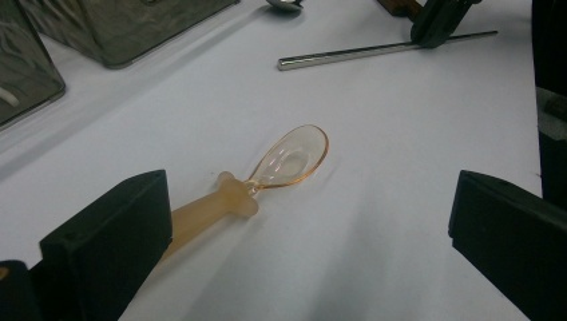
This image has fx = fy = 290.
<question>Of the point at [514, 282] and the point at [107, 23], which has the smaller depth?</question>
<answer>the point at [514, 282]</answer>
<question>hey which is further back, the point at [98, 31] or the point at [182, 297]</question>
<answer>the point at [98, 31]</answer>
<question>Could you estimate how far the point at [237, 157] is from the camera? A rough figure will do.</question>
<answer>16 centimetres</answer>
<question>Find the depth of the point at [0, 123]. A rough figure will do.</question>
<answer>15 centimetres</answer>
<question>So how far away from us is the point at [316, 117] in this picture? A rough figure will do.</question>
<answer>19 centimetres</answer>
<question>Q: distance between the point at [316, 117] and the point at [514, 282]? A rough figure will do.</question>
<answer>14 centimetres</answer>
